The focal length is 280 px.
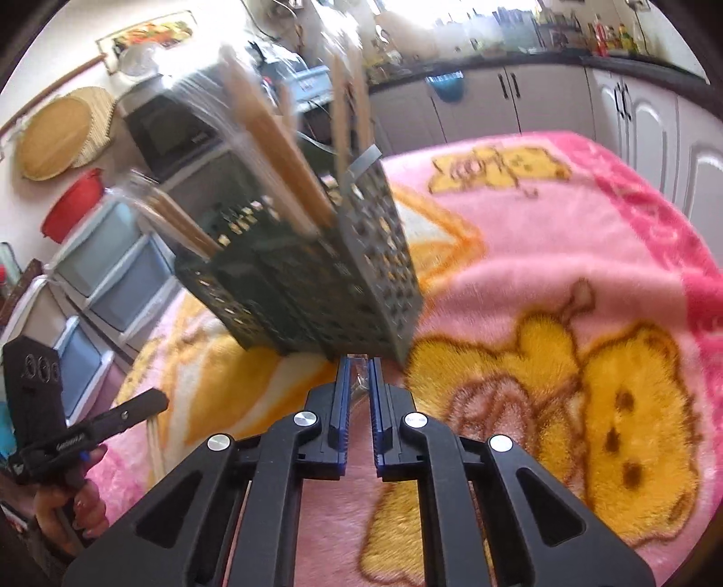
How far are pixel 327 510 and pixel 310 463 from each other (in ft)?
0.319

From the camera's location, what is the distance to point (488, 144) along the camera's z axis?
406 millimetres

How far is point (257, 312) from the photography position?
19.9 centimetres

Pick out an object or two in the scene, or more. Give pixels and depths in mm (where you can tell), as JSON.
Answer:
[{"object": "dark slotted utensil basket", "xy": [307, 280], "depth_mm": 146}, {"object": "pink cartoon blanket", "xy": [565, 217], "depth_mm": 208}, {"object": "cluttered counter", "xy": [533, 57]}]

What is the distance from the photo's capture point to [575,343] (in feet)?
0.434

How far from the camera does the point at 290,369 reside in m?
0.216

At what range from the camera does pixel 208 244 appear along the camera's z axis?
163 millimetres

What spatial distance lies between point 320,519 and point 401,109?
157.0 centimetres

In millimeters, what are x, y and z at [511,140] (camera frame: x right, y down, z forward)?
(279, -287, 391)

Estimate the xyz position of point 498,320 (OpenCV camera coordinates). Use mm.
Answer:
(94, 16, 169)

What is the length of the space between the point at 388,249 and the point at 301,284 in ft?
0.175

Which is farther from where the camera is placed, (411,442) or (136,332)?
(136,332)

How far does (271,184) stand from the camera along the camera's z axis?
0.087 metres

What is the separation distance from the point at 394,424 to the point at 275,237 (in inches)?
3.98

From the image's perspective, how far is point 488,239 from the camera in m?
0.231

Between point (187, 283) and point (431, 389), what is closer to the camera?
point (431, 389)

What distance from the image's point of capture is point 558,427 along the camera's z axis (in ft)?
0.350

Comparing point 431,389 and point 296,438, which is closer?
point 296,438
